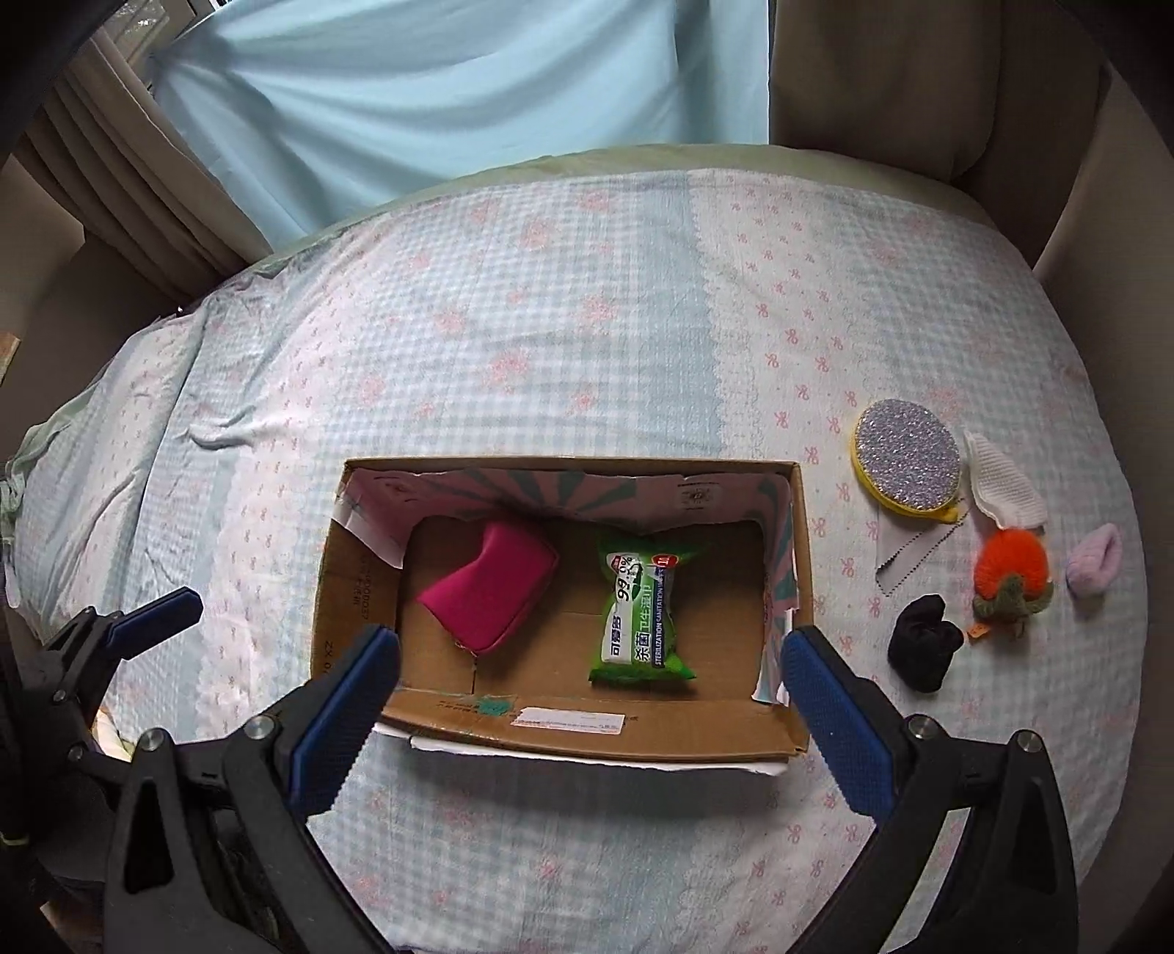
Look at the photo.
Suppose a hand passes sideways just in front of the lens, blocking the glittery round sponge earlier than the green wipes pack. From which side, right or left, did it enter?
Right
If the image is turned a quarter turn clockwise, does the green wipes pack end up lower or higher than the glittery round sponge?
Higher
